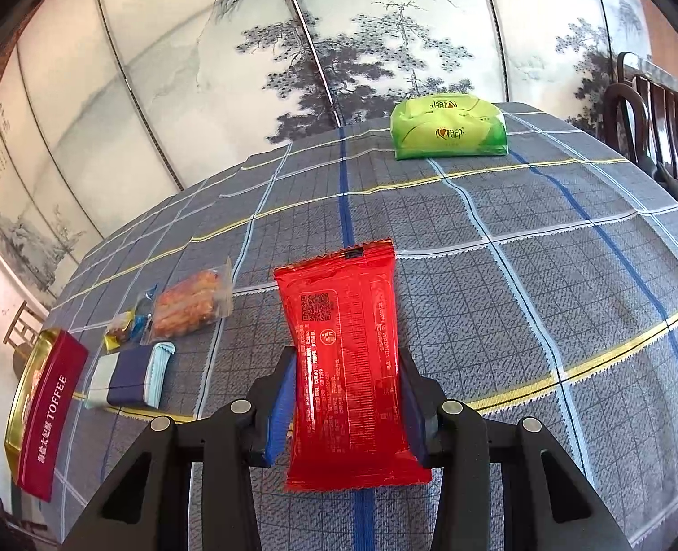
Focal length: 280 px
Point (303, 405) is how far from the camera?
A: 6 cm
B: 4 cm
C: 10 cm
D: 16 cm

C

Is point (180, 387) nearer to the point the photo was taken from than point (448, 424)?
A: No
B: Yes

A

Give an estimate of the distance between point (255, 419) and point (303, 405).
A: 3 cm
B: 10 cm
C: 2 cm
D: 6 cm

A

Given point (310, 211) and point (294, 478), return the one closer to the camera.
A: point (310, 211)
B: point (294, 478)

B

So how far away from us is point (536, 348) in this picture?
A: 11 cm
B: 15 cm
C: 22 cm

A

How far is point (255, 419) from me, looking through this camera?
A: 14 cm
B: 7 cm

B

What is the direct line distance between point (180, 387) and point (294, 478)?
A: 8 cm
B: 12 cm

B

